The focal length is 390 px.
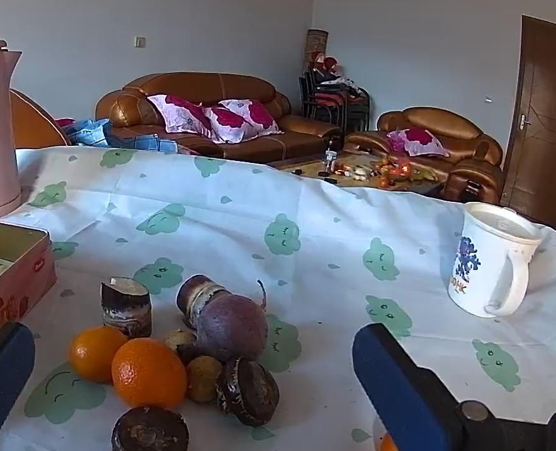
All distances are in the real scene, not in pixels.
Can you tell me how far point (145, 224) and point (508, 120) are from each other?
4.145 metres

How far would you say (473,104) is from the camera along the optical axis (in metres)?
3.625

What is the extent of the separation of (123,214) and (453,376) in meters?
0.410

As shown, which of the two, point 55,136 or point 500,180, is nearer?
point 55,136

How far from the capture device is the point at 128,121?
2381 mm

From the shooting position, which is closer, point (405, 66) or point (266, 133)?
point (266, 133)

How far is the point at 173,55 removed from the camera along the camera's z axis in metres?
2.965

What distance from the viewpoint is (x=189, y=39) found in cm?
304.3

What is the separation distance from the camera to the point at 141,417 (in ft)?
0.569

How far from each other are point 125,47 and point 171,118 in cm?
82.3

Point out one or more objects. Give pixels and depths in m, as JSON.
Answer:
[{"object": "white mug", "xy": [487, 269], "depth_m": 0.346}, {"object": "purple round fruit", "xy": [230, 326], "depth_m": 0.237}]

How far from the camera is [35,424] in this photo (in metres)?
0.171

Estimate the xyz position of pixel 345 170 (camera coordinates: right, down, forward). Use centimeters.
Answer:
(37.2, -29.1, 207.5)

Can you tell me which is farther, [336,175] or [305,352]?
[336,175]

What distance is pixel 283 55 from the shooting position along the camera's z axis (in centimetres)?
413.6

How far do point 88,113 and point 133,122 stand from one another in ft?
1.508

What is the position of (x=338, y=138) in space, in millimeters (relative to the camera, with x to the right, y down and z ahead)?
(607, -835, 3678)

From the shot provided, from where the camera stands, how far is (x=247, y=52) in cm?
365.6
